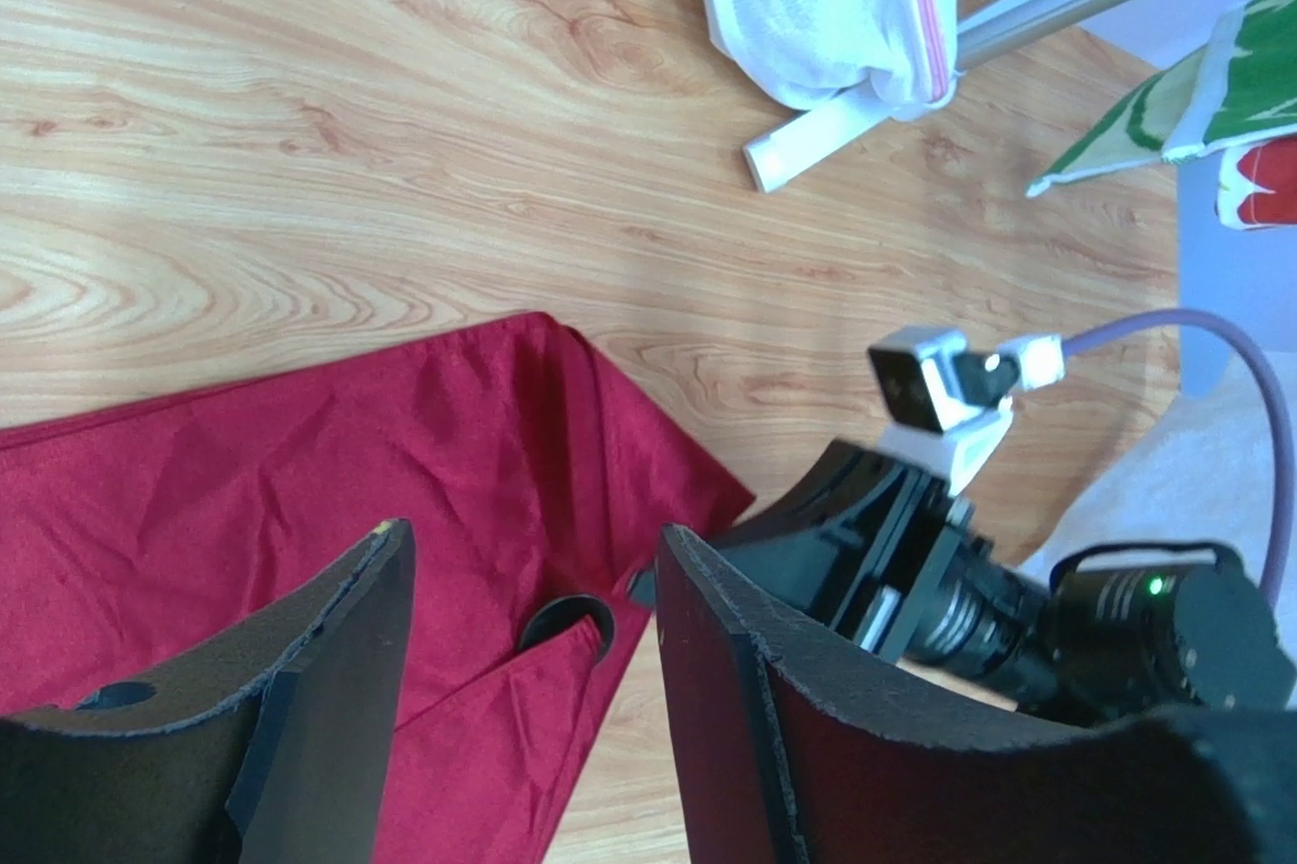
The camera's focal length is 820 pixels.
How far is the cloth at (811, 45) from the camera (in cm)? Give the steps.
True span ≈ 12.9 cm
Edges: (716, 45), (956, 45)
Apparent span = 956 − 716 = 240 px
Depth = focal length × true span / apparent span = 820 × 12.9 / 240 = 44.1 cm
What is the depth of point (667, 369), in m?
0.468
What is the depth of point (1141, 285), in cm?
73.7
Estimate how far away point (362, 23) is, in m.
0.385
